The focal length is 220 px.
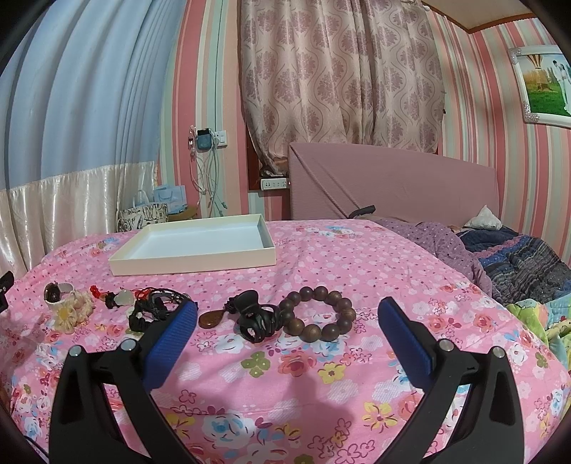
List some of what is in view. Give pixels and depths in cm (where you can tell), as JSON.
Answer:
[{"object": "wooden bead bracelet", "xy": [321, 314]}, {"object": "amber pendant", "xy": [211, 318], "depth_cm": 23.9}, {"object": "pink headboard", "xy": [393, 186], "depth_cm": 117.6}, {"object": "empty white tray", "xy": [193, 259], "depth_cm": 34.6}]

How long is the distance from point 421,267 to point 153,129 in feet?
4.504

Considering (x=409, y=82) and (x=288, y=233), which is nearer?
(x=288, y=233)

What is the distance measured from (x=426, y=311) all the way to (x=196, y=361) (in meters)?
0.275

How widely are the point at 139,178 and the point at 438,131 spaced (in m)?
1.942

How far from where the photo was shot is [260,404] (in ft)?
0.447

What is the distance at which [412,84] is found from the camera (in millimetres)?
1027

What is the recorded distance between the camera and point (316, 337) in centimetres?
20.7

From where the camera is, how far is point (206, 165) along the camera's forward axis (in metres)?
1.141

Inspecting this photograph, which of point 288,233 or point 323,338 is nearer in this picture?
point 323,338

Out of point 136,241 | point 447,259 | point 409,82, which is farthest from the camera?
point 409,82

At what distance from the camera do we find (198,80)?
3.165ft

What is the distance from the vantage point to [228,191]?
3.937 ft

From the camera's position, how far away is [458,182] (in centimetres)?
122.8

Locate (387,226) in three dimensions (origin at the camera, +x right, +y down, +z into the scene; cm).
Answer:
(45.3, -3.6, 91.8)

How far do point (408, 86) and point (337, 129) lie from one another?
0.642m

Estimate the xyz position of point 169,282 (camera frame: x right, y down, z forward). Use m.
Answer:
(-0.192, 0.078, 0.322)

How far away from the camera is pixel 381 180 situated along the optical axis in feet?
3.824
